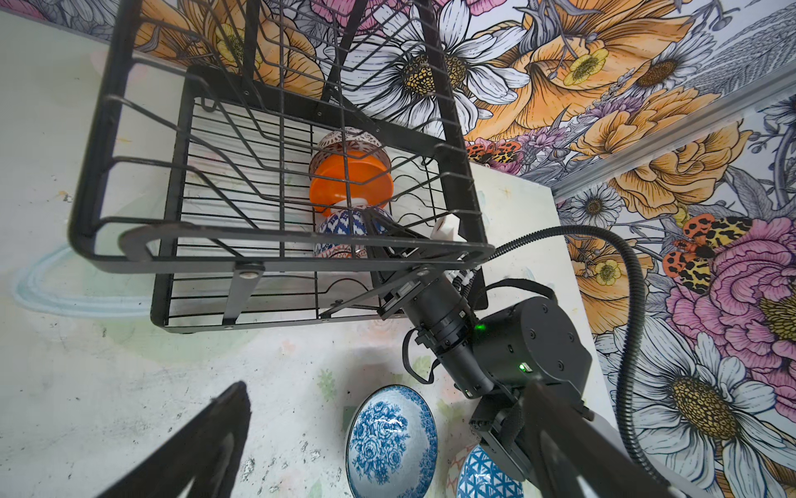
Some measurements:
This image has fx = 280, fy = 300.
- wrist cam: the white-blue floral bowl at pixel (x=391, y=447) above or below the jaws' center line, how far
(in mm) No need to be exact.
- 290 mm down
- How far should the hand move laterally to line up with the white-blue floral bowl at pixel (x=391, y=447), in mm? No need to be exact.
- 7 mm right
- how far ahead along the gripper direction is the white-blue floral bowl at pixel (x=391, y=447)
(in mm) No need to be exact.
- 145 mm
